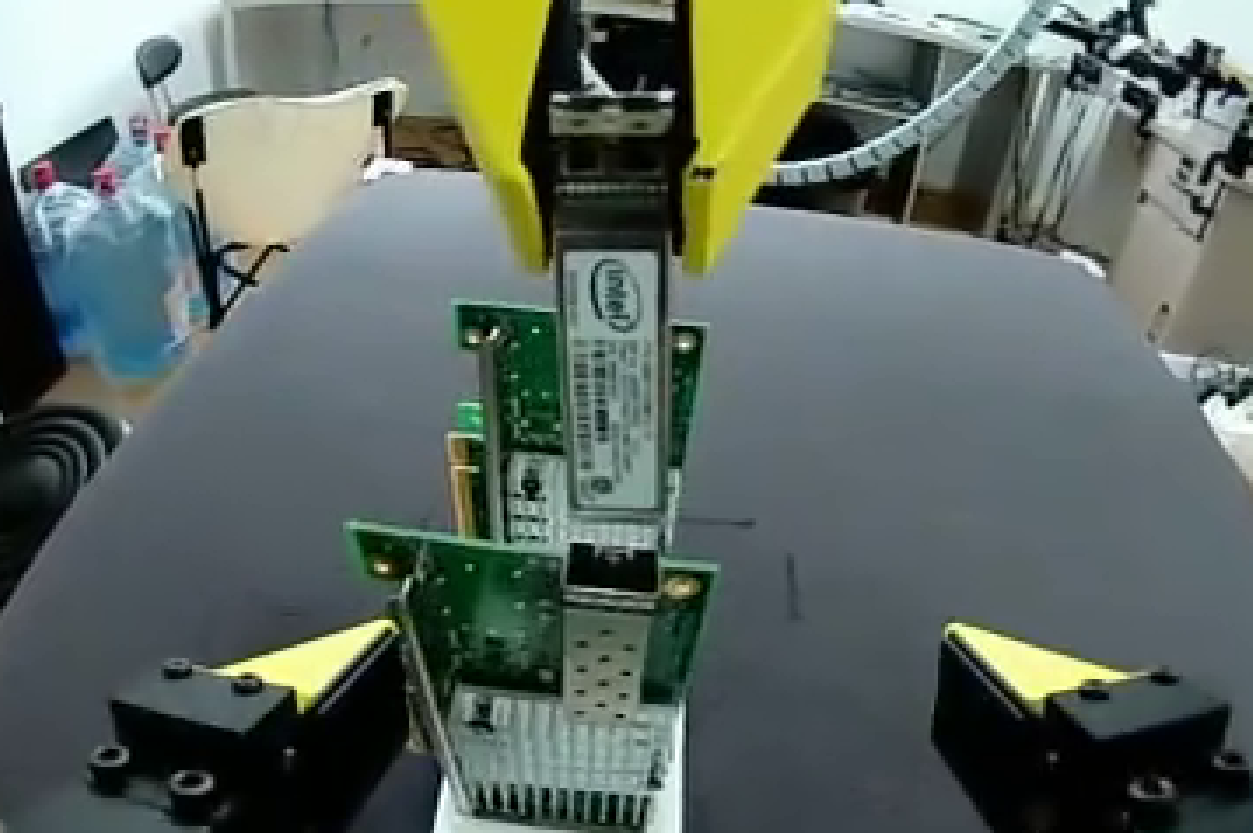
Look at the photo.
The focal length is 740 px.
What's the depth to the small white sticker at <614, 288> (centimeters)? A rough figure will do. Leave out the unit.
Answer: 11
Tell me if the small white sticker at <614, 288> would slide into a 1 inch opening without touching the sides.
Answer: Yes.
